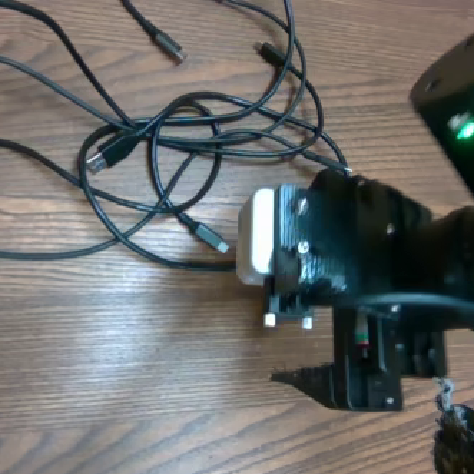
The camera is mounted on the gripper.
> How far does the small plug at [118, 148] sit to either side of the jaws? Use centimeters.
left by 7.4 centimeters
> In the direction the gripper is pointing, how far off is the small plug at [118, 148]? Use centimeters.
28.0 centimeters
